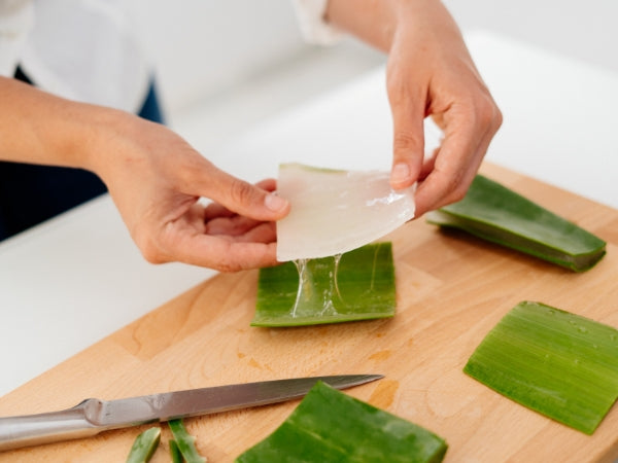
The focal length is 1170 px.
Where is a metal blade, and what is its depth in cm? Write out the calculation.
Location: (214, 399)
Opposite edges: (87, 418), (381, 377)
Size in the image = sqrt((381 - 87)^2 + (418 - 377)^2) = 297 px
Real size: about 15.4 cm
Depth = focal length * real size / size in the image = 1170 * 15.4 / 297 = 60.7 cm
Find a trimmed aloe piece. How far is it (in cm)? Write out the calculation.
Location: (520, 226)
Opposite edges: (432, 212), (603, 255)
Size in the image = sqrt((603 - 432)^2 + (255 - 212)^2) = 176 px
Real size: about 10.6 cm
Depth = focal length * real size / size in the image = 1170 * 10.6 / 176 = 70.5 cm
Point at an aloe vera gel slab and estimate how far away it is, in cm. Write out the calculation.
Location: (337, 210)
Opposite edges: (277, 222), (413, 199)
Size in the image = sqrt((413 - 277)^2 + (222 - 199)^2) = 138 px
Real size: about 7.9 cm
Depth = focal length * real size / size in the image = 1170 * 7.9 / 138 = 67.0 cm
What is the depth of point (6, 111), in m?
0.710
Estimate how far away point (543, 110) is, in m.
0.862
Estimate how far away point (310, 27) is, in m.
0.864
